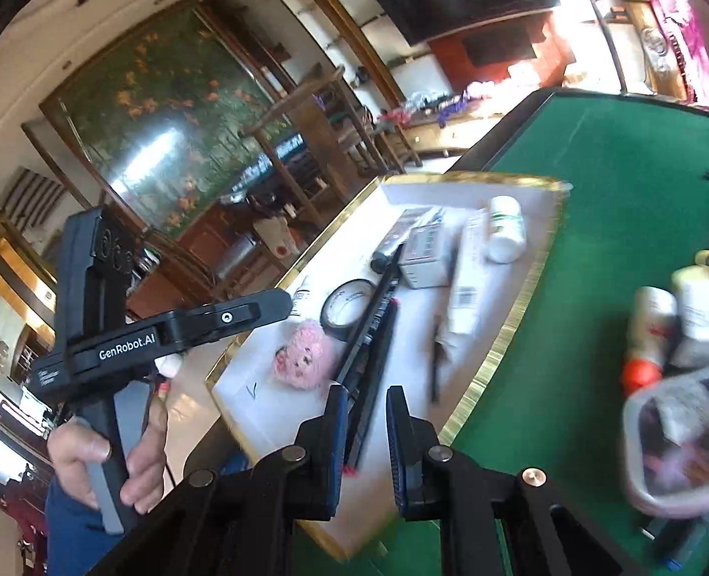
* **depth to the point at (251, 111) (meters):** 2.61
* **depth of the point at (358, 97) (meters):** 2.62
* **the point at (196, 185) depth estimate (meters):** 2.50
* **range to the point at (448, 478) (meters):** 0.06
* **the point at (154, 196) distance to camera (meters):** 2.29
* **nearer the camera, the point at (181, 193) or the point at (319, 470):** point at (319, 470)
